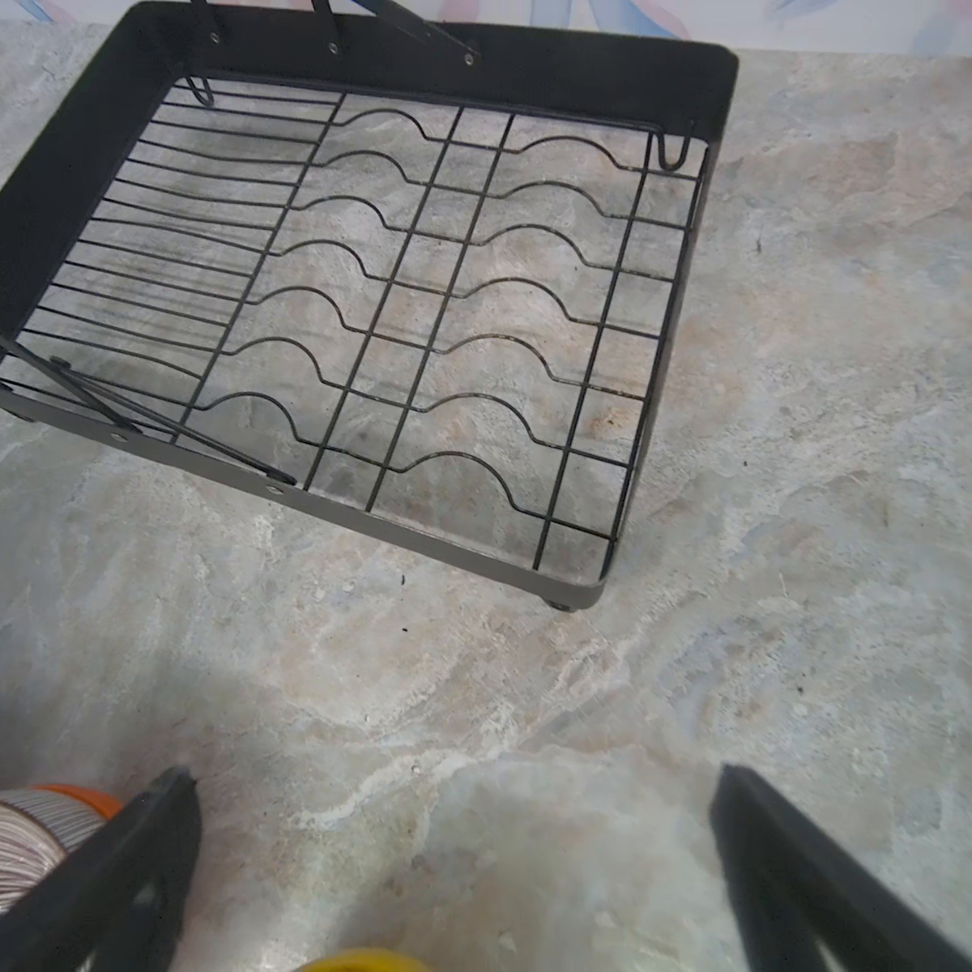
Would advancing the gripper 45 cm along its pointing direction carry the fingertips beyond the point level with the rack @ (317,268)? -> Yes
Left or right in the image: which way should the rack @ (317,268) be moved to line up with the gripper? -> right
